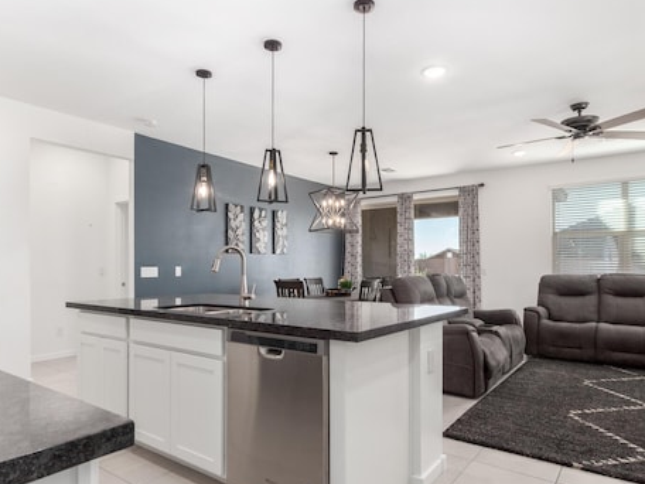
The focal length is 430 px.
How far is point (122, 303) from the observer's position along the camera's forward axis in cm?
285

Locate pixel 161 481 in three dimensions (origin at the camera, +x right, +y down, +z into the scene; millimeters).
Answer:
(-859, 1285, 2293)

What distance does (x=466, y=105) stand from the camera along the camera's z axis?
396 cm

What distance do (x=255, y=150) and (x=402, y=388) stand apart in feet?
13.5

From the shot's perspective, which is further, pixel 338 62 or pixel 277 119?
pixel 277 119

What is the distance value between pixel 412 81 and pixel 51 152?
472 cm

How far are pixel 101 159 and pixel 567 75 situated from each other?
18.6 ft

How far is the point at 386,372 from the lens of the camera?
6.49 ft

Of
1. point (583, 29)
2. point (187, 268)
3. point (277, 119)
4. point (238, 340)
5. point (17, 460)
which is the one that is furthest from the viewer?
point (187, 268)

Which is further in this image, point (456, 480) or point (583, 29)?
point (583, 29)

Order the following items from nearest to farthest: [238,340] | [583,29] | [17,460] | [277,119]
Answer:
[17,460], [238,340], [583,29], [277,119]

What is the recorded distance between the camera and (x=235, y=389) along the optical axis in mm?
2044

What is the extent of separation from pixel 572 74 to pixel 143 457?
399 centimetres

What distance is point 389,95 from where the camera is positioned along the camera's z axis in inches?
147

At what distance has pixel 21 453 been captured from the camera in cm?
59

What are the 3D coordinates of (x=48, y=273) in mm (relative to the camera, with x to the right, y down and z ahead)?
(-3475, 410, 5567)

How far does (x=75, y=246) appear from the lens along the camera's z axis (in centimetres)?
583

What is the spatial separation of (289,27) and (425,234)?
5106mm

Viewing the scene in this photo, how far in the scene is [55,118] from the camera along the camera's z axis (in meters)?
4.18

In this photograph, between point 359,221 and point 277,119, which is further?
point 359,221

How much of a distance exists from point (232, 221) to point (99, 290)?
213 centimetres

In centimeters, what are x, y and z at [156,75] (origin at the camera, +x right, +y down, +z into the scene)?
(-127, -126, 339)

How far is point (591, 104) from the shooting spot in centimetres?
390
